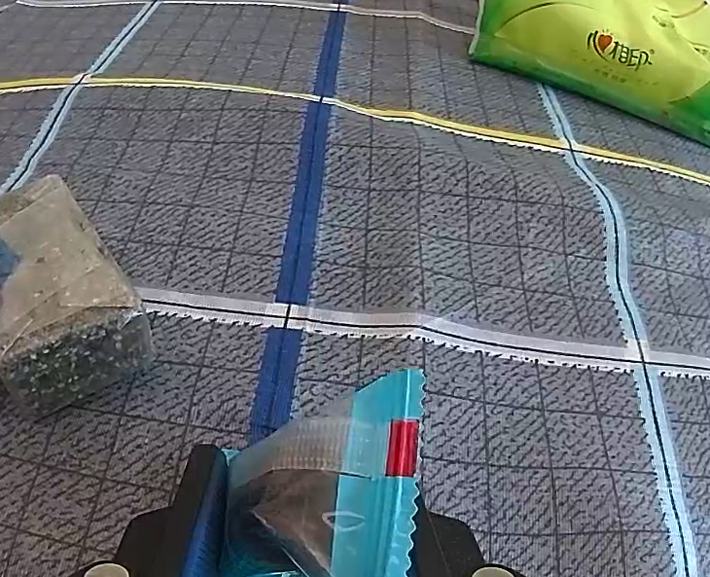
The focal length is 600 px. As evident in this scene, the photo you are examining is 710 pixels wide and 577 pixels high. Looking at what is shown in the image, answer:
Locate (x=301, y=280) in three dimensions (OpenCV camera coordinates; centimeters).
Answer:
(-1.5, -0.2, 16.7)

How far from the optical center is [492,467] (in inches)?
5.29

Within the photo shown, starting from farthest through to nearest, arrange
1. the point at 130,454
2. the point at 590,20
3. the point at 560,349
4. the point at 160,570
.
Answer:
the point at 590,20
the point at 560,349
the point at 130,454
the point at 160,570

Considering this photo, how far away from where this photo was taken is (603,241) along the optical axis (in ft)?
0.631

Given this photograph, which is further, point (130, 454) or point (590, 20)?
point (590, 20)

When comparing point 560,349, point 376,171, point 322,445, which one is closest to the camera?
point 322,445

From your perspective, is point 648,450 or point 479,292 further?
point 479,292

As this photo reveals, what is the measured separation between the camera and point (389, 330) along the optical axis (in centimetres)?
15.7

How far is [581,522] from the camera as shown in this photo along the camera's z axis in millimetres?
126

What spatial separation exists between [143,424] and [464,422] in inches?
3.02

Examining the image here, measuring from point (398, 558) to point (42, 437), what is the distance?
9.2 cm

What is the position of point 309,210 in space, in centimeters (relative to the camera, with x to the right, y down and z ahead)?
(-1.4, -2.5, 18.7)

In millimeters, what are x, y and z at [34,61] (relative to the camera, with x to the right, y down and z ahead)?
(-152, -112, 245)

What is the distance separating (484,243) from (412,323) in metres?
0.044

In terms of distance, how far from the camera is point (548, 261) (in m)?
0.182

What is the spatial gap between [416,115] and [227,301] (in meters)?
0.118

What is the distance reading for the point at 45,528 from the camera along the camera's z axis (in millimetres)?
110

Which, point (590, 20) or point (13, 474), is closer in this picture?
point (13, 474)

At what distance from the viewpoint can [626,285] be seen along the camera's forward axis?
0.181 m

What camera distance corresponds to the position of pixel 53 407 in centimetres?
12.6

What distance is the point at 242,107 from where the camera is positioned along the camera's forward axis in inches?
8.81

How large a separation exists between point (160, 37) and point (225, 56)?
42 millimetres
